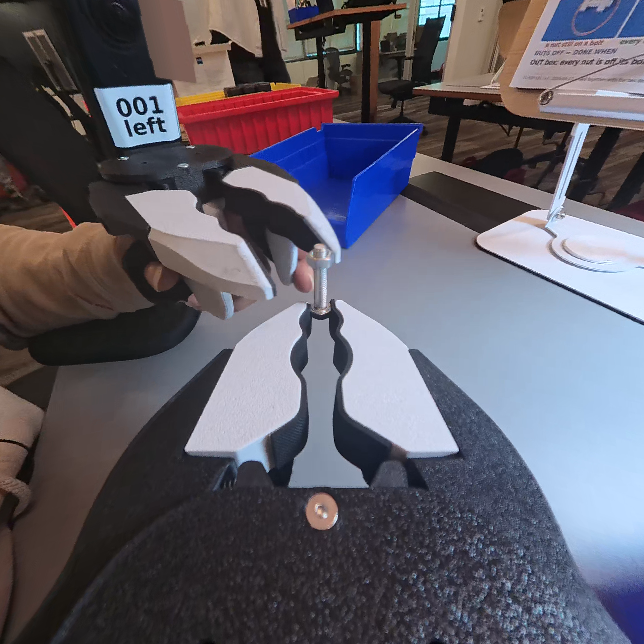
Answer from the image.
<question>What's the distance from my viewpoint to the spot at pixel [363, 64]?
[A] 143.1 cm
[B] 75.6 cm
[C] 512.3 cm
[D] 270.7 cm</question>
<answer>[D]</answer>
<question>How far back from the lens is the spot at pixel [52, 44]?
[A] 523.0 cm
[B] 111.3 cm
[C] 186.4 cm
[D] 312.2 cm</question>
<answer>[C]</answer>
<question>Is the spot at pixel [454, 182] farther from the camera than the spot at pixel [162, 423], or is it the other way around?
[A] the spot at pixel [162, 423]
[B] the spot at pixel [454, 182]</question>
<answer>[B]</answer>
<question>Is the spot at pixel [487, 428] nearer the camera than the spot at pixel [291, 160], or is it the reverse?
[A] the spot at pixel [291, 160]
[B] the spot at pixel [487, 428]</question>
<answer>[B]</answer>
